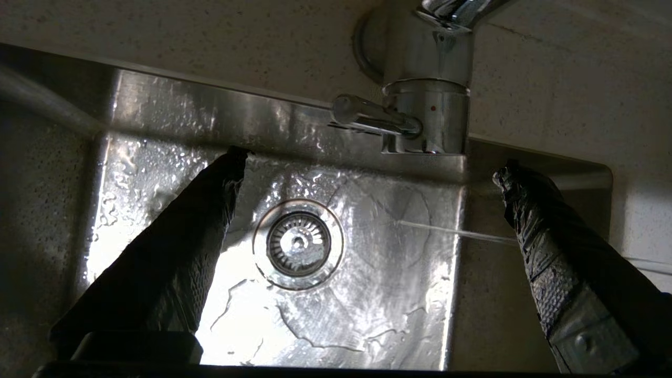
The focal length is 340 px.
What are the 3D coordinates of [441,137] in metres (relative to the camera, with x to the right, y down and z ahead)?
(0.052, -0.027, 0.171)

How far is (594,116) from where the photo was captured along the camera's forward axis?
0.281 meters

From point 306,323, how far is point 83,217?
0.929 feet

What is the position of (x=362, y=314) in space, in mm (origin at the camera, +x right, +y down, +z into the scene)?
(35, 166, 468)

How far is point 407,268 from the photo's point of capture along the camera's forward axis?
0.484m

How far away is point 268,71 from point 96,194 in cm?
26.8

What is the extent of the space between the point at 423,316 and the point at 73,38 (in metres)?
0.486

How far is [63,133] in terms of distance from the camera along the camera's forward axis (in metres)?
0.312

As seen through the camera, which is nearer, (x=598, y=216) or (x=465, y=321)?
(x=598, y=216)

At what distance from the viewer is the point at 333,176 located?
446 millimetres

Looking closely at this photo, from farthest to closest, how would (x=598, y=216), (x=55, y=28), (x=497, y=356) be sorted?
(x=497, y=356) → (x=598, y=216) → (x=55, y=28)

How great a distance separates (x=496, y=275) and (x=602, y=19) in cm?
28.2

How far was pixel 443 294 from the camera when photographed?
49.9 cm

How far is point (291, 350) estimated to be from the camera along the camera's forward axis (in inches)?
17.46

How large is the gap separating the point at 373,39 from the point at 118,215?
0.327m

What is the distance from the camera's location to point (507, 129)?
0.270 m

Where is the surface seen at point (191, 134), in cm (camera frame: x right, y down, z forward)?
(-16.1, -6.4, 37.7)

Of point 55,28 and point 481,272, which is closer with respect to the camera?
point 55,28

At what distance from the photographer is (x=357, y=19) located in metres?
0.236

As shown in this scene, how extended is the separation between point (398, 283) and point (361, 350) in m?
0.104

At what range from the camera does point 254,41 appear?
21.8 centimetres

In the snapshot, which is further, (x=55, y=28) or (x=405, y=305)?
(x=405, y=305)

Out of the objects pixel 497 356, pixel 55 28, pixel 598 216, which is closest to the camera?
pixel 55 28
